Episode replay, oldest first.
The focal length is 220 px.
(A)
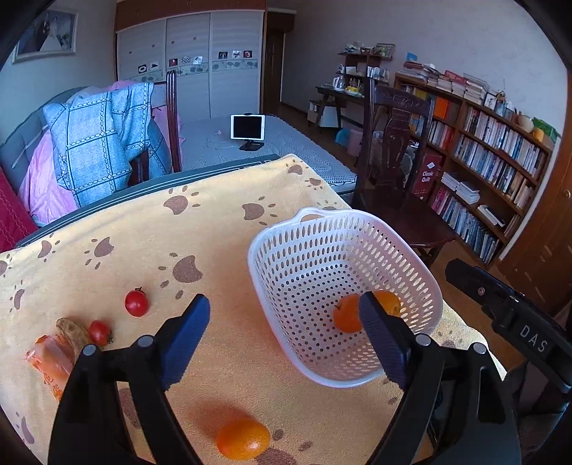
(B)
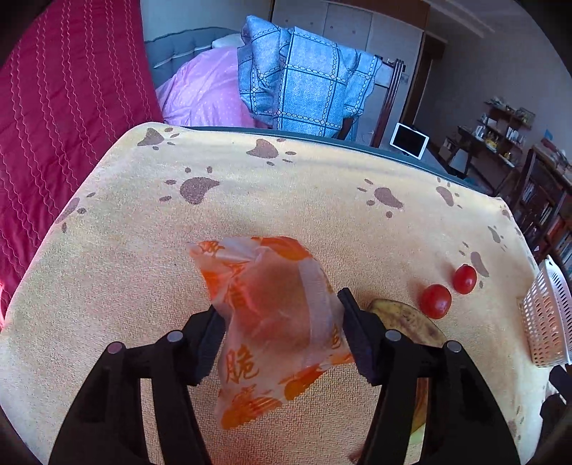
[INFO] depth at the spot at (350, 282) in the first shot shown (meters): 0.260
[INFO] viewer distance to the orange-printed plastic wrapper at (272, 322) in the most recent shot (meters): 0.081
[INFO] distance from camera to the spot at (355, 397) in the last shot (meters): 0.108
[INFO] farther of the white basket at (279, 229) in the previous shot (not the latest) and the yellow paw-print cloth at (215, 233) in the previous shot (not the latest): yellow paw-print cloth
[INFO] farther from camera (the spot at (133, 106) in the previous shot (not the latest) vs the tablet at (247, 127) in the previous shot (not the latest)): tablet at (247, 127) in the previous shot (not the latest)
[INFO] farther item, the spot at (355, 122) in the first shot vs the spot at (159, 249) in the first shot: spot at (355, 122) in the first shot
